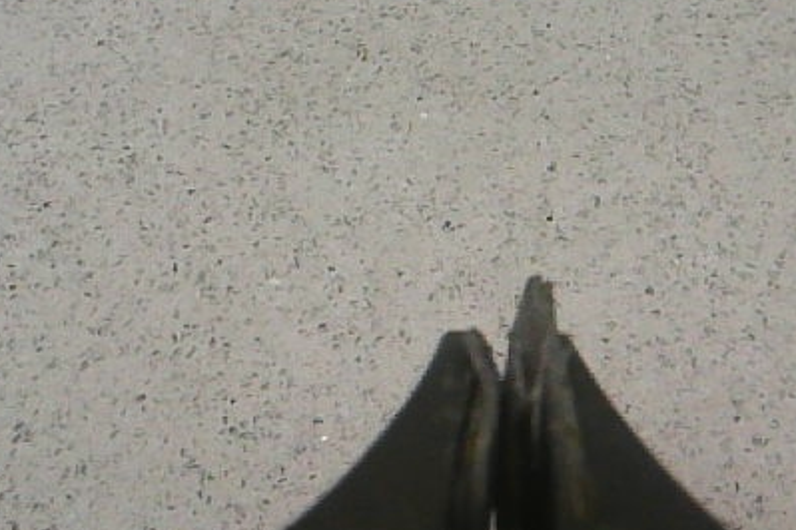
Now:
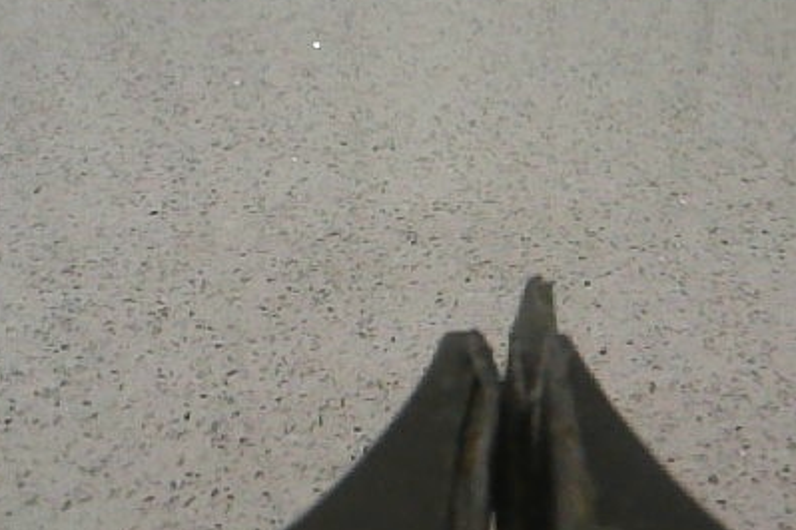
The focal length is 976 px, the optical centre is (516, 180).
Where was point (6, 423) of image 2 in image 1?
[11, 285]
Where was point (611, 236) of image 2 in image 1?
[558, 33]
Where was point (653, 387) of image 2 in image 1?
[598, 201]
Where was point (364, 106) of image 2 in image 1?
out of view
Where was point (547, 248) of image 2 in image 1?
[495, 52]
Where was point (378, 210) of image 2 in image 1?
[325, 20]
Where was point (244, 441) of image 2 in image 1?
[230, 286]
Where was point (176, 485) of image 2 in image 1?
[176, 334]
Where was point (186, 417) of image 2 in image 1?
[173, 266]
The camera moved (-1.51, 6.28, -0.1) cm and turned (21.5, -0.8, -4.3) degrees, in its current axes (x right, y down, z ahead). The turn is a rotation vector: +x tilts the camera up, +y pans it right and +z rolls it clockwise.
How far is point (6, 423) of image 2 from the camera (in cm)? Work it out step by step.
In image 1: (11, 285)
Lens distortion: small
With the camera's turn undone = (11, 285) rotated by (-21.5, 0.8, 4.3) degrees = (-49, 644)
Parallax in y = 644 - 423 = 221 px
Pixels from centre = 644 - 180 = 464 px
Depth = (focal length * move down - pixels from centre * move ahead) / parallax = (976 * 6.28 - 464 * (-0.1)) / 221 = (6129.28 - (-46.4)) / 221 = 6175.68 / 221 = 27.9 cm
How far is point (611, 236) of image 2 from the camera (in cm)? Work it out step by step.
In image 1: (558, 33)
Lens distortion: small
With the camera's turn undone = (558, 33) rotated by (-21.5, 0.8, 4.3) degrees = (570, 408)
Parallax in y = 408 - 236 = 172 px
Pixels from centre = 408 - 180 = 228 px
Depth = (focal length * move down - pixels from centre * move ahead) / parallax = (976 * 6.28 - 228 * (-0.1)) / 172 = (6129.28 - (-22.8)) / 172 = 6152.08 / 172 = 35.8 cm
